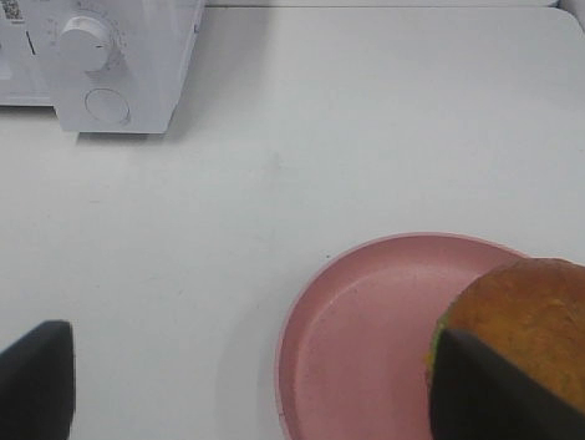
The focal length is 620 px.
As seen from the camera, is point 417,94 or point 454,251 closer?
point 454,251

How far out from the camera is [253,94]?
58.1 centimetres

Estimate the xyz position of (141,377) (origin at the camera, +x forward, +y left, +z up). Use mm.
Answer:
(389, 95, -98)

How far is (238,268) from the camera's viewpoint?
446 mm

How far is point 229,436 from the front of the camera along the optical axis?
1.195 feet

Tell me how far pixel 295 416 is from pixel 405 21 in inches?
17.81

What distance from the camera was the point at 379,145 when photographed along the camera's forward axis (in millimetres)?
532

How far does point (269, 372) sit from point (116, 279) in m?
0.132

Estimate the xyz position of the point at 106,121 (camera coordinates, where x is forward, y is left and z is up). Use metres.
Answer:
(0.509, 0.154, 0.082)

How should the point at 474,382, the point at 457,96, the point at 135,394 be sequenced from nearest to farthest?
the point at 474,382 → the point at 135,394 → the point at 457,96

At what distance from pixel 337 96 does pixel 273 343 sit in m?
0.265

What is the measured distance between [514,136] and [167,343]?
1.101 ft

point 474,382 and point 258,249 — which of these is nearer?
point 474,382

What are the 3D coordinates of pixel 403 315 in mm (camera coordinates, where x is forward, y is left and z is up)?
(411, -72, -62)

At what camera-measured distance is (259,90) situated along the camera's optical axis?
1.916 ft

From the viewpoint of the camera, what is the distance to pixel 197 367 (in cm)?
39.4

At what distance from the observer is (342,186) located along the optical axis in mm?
500

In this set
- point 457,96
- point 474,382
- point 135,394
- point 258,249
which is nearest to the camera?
point 474,382

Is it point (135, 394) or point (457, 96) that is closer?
point (135, 394)

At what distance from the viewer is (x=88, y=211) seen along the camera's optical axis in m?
0.484

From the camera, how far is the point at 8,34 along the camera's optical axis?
44.9 cm

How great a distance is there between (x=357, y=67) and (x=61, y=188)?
0.299m

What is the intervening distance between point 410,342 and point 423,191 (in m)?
0.142
